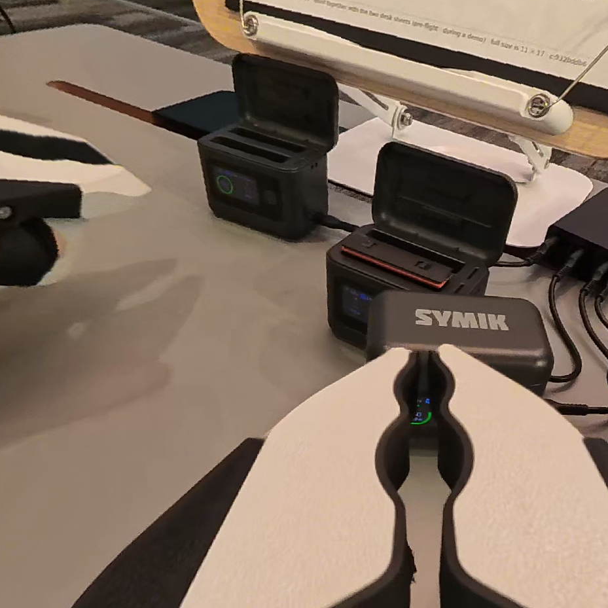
The camera sees pixel <21, 245> at a depth of 26.1 cm.
From the viewpoint of this photo, pixel <598, 51> is 27.0 cm away.
Between pixel <532, 351> and pixel <585, 544>, the one that lies farther from the camera is pixel <532, 351>.
The distance from the camera to pixel <391, 461> is 9.3 cm.
A straight line from pixel <391, 461> to pixel <285, 544> would be 2.8 cm long.
